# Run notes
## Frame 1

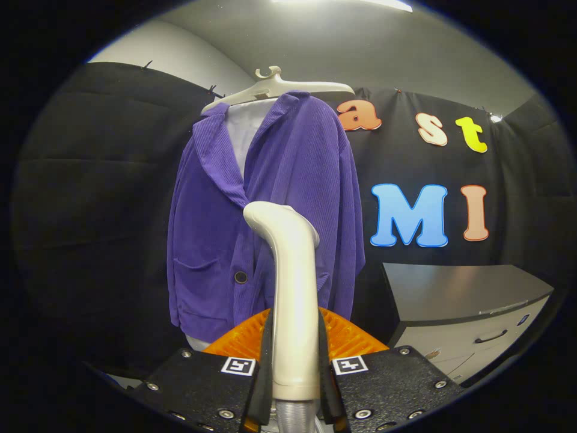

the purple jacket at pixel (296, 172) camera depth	11.3 inches
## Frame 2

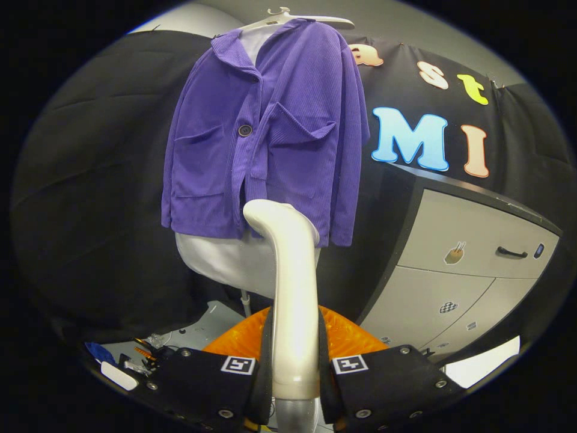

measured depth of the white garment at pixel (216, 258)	13.8 inches
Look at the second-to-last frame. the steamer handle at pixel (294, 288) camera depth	4.6 inches
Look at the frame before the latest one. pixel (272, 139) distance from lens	12.0 inches
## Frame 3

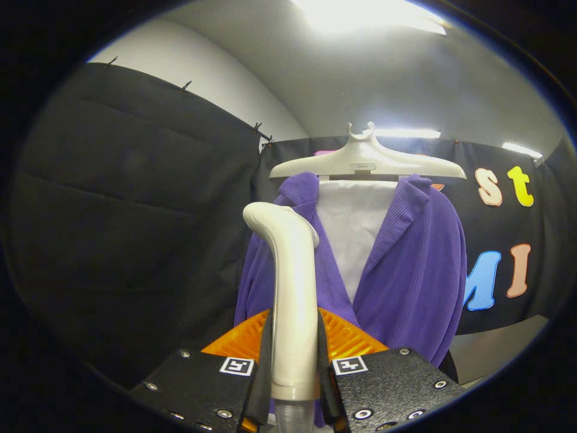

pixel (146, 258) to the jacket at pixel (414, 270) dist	30.6 inches
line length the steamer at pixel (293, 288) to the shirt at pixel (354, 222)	7.3 inches
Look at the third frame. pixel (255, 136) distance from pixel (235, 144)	9.2 inches
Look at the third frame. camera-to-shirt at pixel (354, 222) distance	10.8 inches
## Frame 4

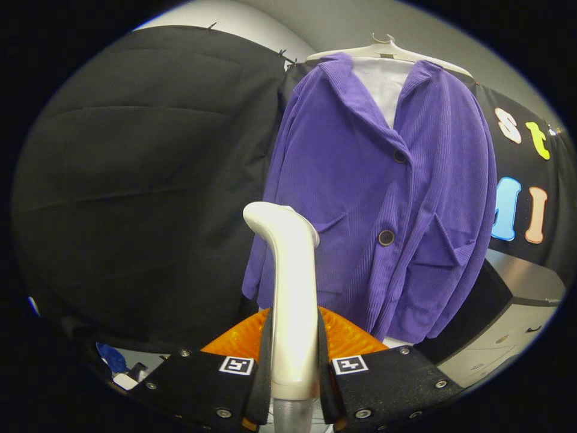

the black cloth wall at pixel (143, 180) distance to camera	21.5 inches
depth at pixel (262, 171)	35.3 inches
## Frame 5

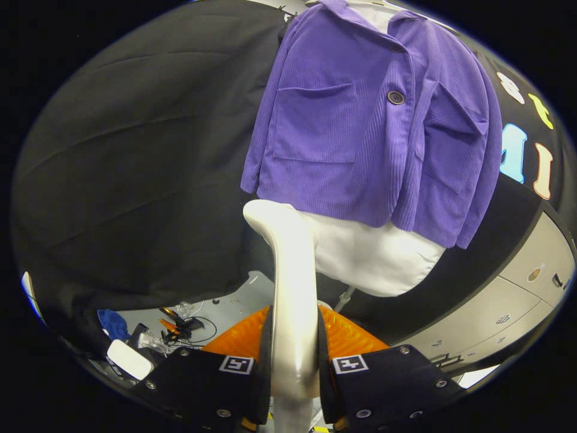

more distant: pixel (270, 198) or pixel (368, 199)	pixel (270, 198)
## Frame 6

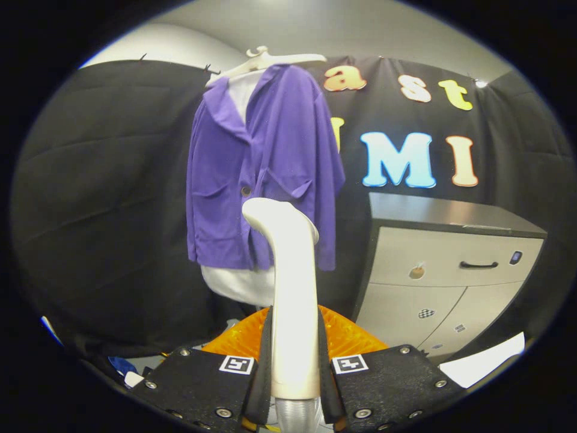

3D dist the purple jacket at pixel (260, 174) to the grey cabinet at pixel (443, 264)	16.3 inches
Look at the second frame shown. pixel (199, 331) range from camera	36.7 inches
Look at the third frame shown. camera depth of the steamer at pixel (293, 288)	4.6 inches
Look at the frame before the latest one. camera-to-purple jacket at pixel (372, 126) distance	7.7 inches
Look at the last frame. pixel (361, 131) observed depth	31.9 inches
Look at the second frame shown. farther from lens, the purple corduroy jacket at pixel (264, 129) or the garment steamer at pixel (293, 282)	the purple corduroy jacket
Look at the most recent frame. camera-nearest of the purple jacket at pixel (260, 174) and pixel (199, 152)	the purple jacket at pixel (260, 174)
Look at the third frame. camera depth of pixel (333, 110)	96.8 inches
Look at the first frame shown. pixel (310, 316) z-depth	4.1 inches
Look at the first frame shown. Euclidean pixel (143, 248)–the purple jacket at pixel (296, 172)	32.4 inches
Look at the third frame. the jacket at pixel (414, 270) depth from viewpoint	8.0 inches
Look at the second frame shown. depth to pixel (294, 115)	9.8 inches
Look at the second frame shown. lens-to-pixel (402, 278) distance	10.7 inches
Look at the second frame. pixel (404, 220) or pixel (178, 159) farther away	pixel (178, 159)
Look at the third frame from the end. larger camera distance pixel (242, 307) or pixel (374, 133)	pixel (242, 307)
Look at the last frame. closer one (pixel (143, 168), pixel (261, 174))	pixel (261, 174)
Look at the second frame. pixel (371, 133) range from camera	27.8 inches
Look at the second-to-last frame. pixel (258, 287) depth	46.2 inches
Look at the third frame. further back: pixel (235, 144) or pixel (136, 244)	pixel (235, 144)
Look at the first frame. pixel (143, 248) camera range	27.8 inches
